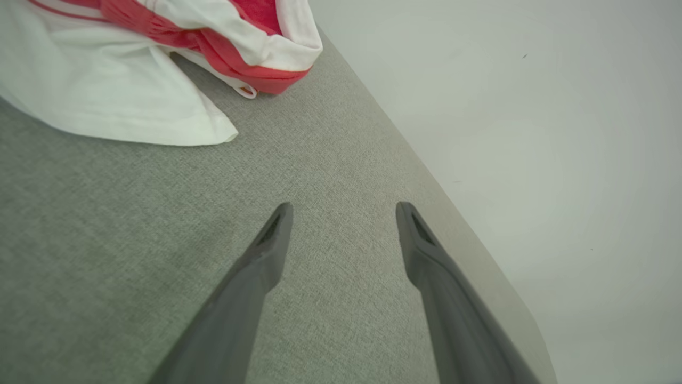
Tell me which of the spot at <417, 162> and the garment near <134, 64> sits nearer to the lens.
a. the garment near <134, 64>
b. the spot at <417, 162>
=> a
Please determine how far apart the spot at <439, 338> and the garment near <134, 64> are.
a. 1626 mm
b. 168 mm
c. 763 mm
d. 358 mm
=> b
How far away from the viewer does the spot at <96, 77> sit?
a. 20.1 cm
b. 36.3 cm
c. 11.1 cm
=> c
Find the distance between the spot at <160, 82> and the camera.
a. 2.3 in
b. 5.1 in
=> b
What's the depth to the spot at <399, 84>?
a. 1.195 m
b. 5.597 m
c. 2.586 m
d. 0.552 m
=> d
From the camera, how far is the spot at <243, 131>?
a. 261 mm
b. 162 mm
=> b
